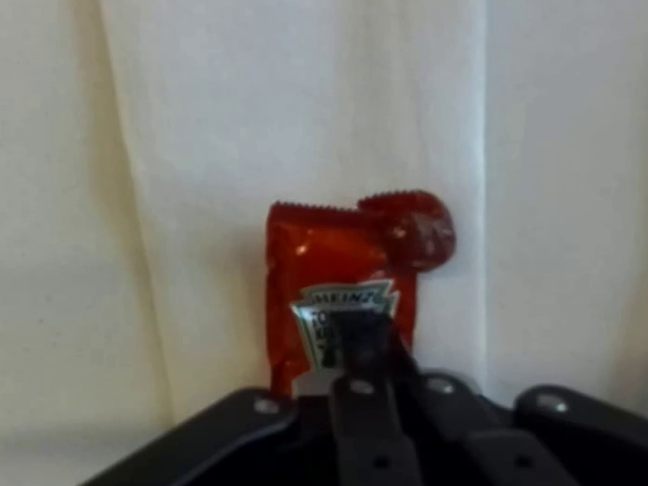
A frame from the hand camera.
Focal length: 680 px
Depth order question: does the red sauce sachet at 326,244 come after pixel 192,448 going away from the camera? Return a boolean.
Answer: true
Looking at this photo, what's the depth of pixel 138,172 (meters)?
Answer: 0.157 m
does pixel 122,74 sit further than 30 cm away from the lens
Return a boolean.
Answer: false
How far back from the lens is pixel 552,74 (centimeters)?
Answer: 16.0 cm
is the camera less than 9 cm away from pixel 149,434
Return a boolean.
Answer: false
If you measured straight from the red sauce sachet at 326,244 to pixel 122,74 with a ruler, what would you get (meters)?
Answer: 0.060 m
